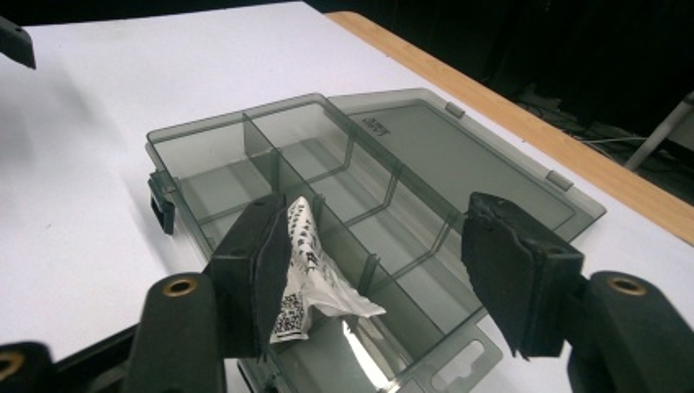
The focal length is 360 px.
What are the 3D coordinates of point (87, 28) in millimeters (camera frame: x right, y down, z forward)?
(-286, -185, 390)

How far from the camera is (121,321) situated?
0.586 ft

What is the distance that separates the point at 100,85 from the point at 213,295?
345 mm

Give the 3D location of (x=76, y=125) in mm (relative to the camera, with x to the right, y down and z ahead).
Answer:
(-213, -56, 278)

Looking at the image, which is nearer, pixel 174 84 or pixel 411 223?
pixel 411 223

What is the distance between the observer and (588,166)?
0.370 metres

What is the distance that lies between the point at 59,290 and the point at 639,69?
210.9 centimetres

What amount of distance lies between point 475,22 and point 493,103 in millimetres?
1061

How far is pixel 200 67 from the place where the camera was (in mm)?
367

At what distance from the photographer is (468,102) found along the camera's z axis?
43.2 cm

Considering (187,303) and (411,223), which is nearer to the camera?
(187,303)

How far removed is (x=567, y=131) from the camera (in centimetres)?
169.4

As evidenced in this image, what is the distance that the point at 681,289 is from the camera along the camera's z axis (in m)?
0.243

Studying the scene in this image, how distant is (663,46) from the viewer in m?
1.494

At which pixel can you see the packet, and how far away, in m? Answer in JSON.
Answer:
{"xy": [306, 271], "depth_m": 0.153}

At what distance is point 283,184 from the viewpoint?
235 millimetres

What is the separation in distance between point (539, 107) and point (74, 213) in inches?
80.13
